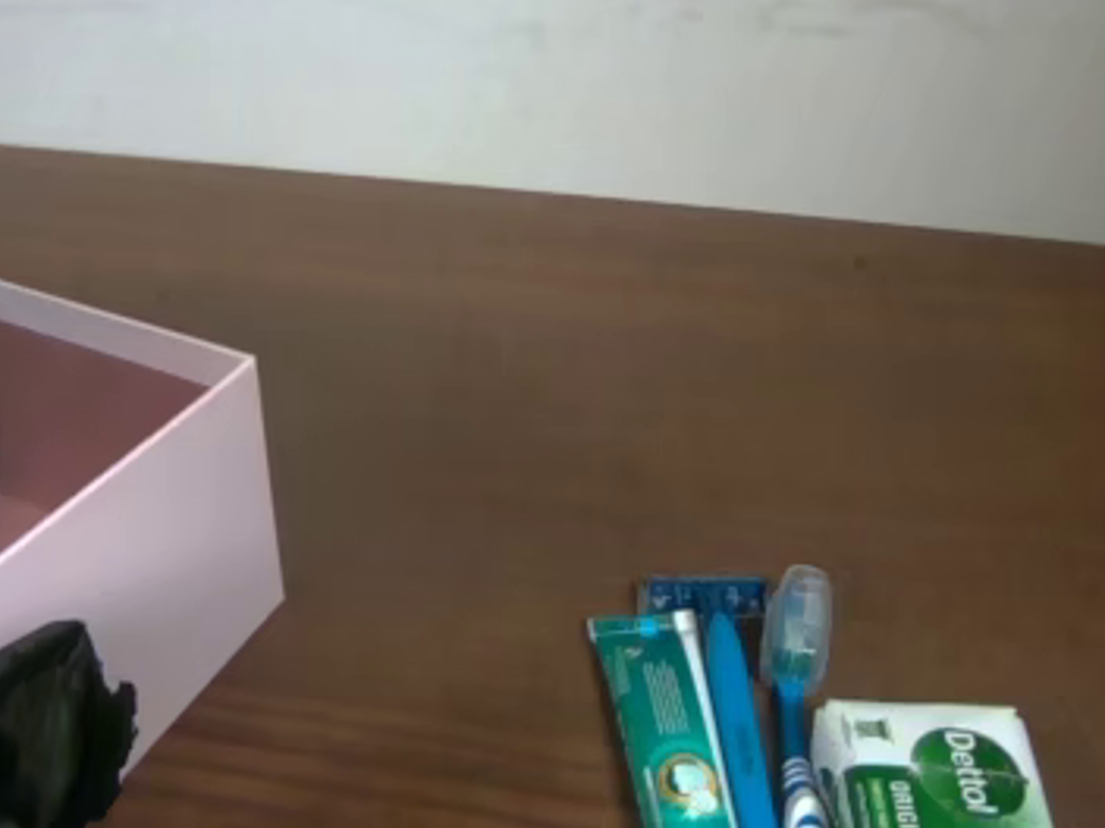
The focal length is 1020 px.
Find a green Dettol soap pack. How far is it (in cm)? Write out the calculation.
Position in the image: (927, 763)
Edges: (824, 785), (1040, 785)
Apparent span = 1040 - 824 = 216 px
True span ≈ 5.2 cm
Distance from the camera = focal length * true span / apparent span = 1020 * 5.2 / 216 = 24.6 cm
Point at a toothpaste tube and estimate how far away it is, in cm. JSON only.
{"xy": [648, 647], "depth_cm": 30.5}
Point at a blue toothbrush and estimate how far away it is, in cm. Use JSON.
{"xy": [802, 606], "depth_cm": 30.6}
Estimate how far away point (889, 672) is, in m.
0.318
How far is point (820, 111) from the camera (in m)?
0.606
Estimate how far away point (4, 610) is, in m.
0.211
